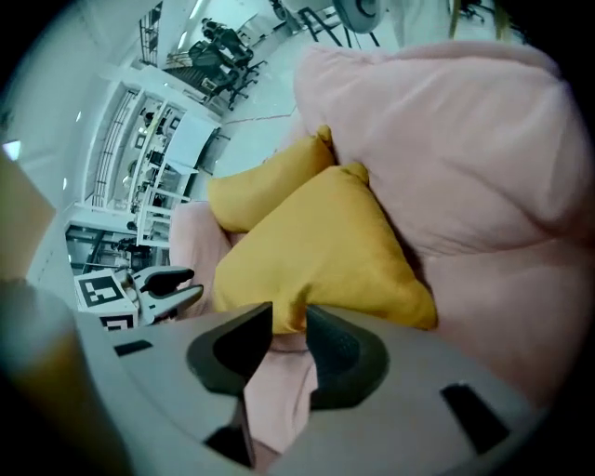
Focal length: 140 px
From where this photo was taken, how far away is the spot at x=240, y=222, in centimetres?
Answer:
31.0 cm.
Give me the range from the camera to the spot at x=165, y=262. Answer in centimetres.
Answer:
246.6 cm.
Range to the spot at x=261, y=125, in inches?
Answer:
46.7 in.
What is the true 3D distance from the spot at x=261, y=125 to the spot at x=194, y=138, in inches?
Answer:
31.3 in.
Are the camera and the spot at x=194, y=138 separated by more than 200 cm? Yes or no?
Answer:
No.
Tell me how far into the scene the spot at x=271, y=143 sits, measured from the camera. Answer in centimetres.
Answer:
106.4 cm.
